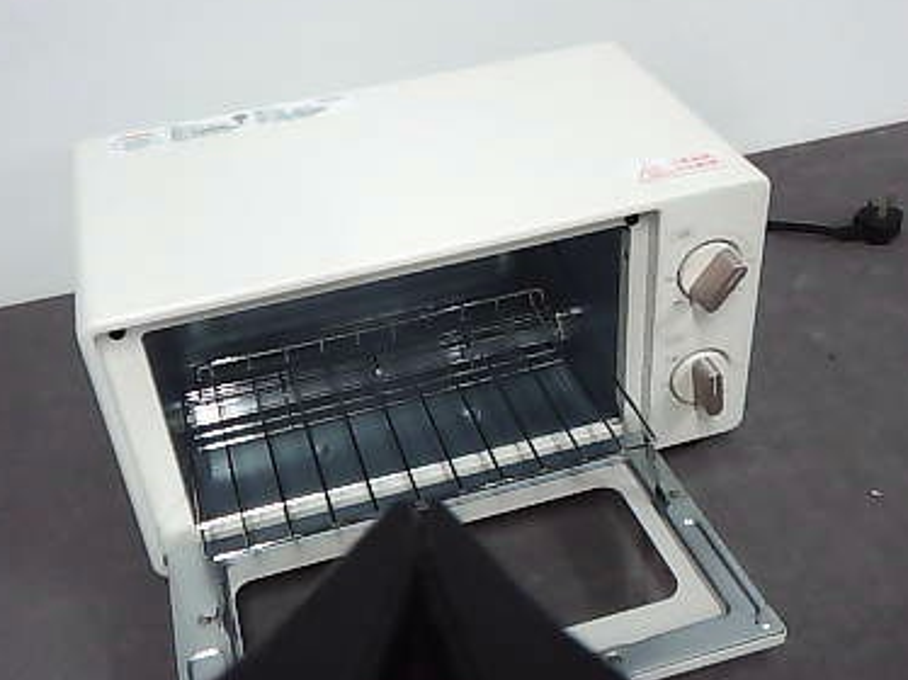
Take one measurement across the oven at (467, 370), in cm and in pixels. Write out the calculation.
Real span ≈ 37.1 cm
Opposite edges: (90, 382), (752, 361)
Apparent span = √((752 - 90)² + (382 - 361)²) = 662 px
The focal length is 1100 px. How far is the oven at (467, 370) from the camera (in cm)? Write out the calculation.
Distance = focal length × real span / apparent span = 1100 × 37.1 / 662 = 61.6 cm
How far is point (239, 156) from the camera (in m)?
0.646
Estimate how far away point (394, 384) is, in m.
0.727
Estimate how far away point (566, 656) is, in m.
0.091
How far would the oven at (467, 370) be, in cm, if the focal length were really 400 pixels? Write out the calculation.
Distance = focal length × real span / apparent span = 400 × 37.1 / 662 = 22.4 cm
